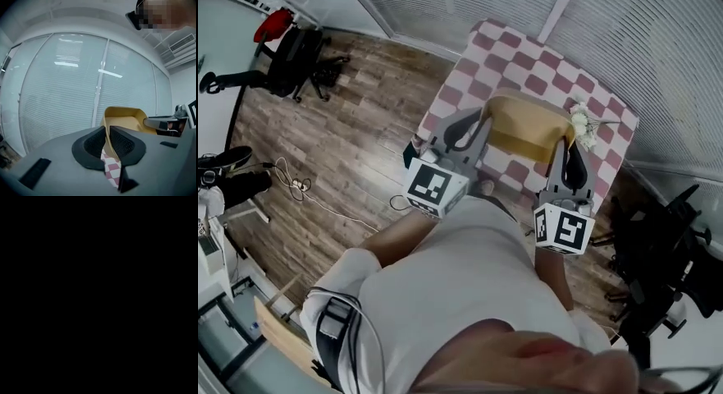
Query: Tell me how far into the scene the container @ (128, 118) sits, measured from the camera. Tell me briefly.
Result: Maybe 6.0in.
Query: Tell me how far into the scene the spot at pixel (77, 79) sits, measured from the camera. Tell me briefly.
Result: Maybe 23.9in.
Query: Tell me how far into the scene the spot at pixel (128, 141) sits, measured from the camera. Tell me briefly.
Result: Maybe 2.4in.
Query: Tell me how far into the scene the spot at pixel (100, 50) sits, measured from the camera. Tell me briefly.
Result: Maybe 27.3in.
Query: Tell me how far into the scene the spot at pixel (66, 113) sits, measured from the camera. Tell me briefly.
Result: Maybe 21.9in.
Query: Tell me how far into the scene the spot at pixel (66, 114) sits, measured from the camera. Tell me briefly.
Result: Maybe 21.8in.
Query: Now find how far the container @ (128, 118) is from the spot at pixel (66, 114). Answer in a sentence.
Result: They're about 23.0in apart.
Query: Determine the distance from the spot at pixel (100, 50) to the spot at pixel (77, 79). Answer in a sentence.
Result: They're about 21.3in apart.
